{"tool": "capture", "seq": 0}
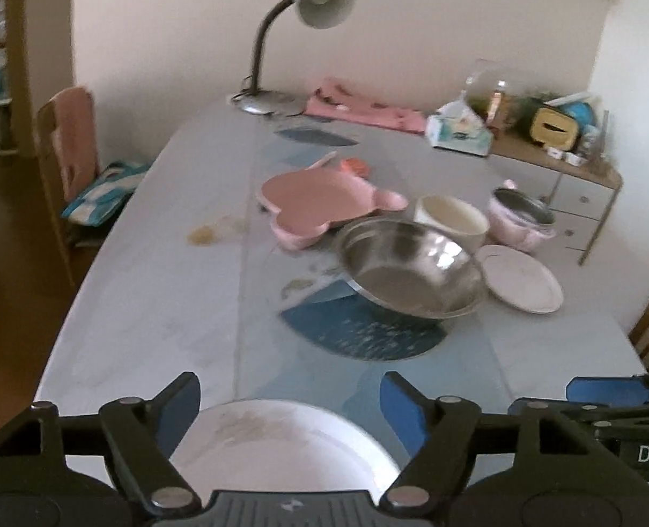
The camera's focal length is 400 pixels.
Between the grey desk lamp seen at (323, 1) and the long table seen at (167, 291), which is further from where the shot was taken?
The grey desk lamp.
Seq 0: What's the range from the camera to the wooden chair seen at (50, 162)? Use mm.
870mm.
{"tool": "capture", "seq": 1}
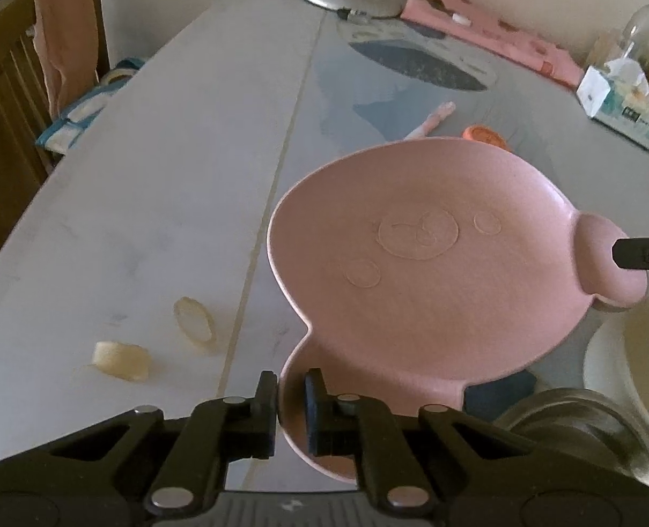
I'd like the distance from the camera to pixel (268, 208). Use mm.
293mm.
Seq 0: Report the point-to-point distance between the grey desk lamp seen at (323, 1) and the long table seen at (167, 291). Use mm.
781mm.
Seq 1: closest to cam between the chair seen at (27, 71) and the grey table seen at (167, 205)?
The grey table.
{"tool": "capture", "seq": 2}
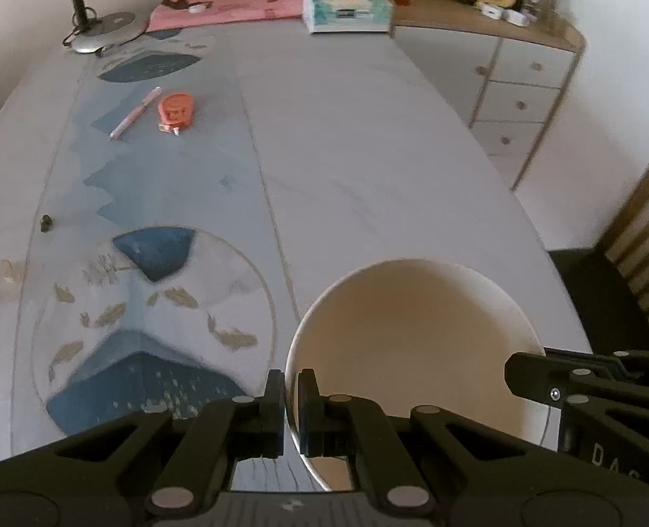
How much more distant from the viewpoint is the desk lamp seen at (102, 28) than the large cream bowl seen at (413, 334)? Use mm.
493mm.
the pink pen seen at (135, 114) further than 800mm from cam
No.
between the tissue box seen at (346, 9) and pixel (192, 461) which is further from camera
The tissue box seen at (346, 9).
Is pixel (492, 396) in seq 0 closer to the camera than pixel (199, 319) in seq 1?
No.
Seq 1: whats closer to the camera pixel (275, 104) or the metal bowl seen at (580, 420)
The metal bowl seen at (580, 420).
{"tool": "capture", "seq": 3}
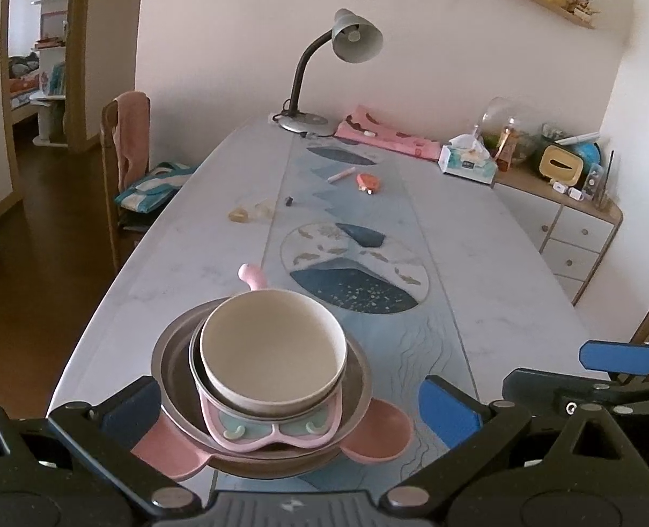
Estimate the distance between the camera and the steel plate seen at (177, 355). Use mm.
339mm.
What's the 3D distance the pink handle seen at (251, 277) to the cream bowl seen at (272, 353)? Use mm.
91mm.
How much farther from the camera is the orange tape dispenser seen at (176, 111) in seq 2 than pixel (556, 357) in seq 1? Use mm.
250mm.
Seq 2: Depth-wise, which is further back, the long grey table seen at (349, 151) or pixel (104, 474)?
The long grey table seen at (349, 151).
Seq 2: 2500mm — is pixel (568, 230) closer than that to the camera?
Yes.
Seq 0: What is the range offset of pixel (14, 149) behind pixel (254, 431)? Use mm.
2015mm.
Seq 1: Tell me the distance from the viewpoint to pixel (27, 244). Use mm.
239mm.
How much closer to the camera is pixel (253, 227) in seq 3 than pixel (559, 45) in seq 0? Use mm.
472mm.
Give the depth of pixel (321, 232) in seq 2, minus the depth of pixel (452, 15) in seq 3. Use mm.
-766mm.
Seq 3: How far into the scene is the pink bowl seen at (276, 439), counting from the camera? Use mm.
266mm.
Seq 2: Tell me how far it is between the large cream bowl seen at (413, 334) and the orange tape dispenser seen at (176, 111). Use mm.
482mm.
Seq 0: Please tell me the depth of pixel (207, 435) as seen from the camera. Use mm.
285mm.
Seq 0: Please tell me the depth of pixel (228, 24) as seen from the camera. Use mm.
1065mm.
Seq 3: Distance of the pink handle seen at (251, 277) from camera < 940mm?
Yes.
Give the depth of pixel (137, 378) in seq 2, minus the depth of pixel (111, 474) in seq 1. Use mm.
265mm.
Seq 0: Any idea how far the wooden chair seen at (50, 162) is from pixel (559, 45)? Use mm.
1733mm.
